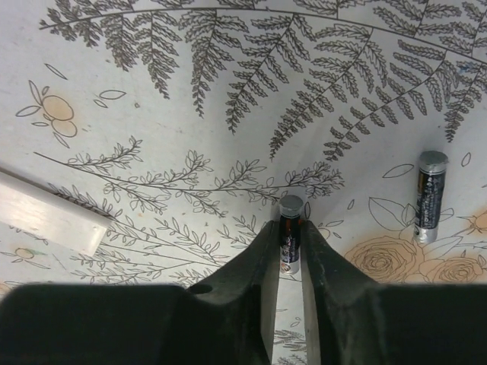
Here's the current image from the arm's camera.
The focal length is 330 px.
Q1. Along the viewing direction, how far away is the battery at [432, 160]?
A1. 0.121 m

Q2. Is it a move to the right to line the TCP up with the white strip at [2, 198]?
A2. No

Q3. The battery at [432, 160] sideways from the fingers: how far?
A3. Right 0.053 m

